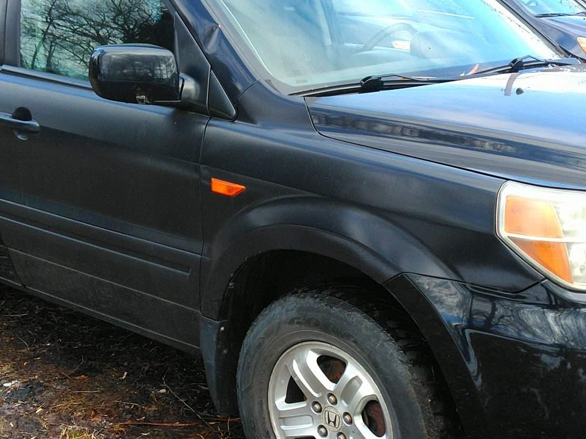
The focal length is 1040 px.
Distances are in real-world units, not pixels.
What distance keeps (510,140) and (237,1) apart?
3.68 feet

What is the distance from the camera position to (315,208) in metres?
2.99

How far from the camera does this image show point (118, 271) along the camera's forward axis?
3.71 m

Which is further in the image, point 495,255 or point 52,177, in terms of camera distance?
point 52,177

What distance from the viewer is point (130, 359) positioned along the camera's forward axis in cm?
459

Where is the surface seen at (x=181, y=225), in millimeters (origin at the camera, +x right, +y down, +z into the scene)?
(-368, 22, 3436)

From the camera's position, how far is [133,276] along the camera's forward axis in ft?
12.0

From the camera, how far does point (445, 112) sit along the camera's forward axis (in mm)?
3097

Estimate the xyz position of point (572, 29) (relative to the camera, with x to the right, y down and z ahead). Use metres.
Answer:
(2.76, -1.87, 10.44)

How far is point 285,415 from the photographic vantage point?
126 inches

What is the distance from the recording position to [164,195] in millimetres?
3472

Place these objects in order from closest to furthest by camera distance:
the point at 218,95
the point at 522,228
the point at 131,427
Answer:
the point at 522,228, the point at 218,95, the point at 131,427

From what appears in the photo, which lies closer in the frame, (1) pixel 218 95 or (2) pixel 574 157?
(2) pixel 574 157

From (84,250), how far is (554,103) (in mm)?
1740

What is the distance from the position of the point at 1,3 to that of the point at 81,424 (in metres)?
1.68

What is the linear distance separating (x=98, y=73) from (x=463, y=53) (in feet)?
4.46

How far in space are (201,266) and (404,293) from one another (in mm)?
854

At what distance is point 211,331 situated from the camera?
3.40 meters

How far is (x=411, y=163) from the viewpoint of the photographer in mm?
2845

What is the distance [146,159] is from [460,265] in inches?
50.0

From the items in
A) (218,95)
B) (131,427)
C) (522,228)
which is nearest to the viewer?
(522,228)

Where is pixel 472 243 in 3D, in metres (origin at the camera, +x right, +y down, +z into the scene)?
(0.46, 0.06, 2.68)
